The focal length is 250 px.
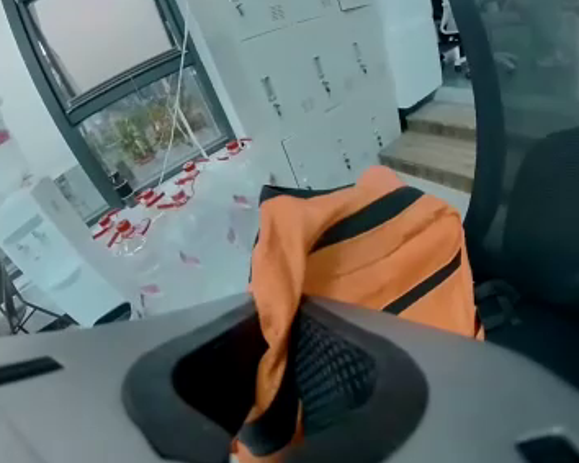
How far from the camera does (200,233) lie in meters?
1.027

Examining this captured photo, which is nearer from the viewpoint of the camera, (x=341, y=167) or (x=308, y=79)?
(x=308, y=79)

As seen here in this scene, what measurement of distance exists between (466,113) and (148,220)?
185.5 centimetres

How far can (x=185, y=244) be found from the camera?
3.277 feet

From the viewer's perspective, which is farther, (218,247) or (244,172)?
(244,172)

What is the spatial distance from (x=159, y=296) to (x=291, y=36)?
1.318m

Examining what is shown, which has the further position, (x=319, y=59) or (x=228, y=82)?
(x=228, y=82)

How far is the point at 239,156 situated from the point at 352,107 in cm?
66.8

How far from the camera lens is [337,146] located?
1251mm

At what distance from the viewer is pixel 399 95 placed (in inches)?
51.80

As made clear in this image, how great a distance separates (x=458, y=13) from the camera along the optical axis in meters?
0.236

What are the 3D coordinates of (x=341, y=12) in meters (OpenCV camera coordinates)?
(0.262, -1.058, 0.896)

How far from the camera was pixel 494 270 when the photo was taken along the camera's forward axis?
367 millimetres

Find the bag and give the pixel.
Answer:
(377, 249)

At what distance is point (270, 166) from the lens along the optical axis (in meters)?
1.318

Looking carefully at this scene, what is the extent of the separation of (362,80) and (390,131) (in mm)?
412

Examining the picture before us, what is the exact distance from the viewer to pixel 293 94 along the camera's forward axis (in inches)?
39.22

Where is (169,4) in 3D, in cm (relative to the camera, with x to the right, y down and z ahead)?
(-75.5, -133.8, 100.6)
